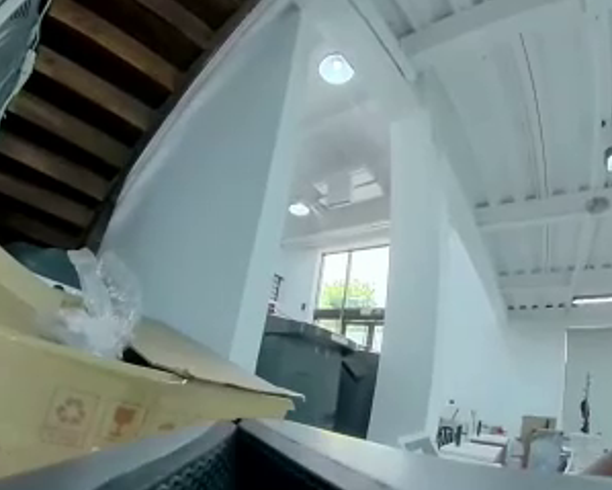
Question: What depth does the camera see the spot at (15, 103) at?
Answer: Roughly 110 cm.

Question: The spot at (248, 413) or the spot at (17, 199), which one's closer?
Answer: Closer: the spot at (248, 413)

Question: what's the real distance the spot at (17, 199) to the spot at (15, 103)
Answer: Estimated: 62 cm.

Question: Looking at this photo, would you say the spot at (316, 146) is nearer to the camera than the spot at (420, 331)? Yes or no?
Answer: no

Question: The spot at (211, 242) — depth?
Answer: Looks like 95 cm.

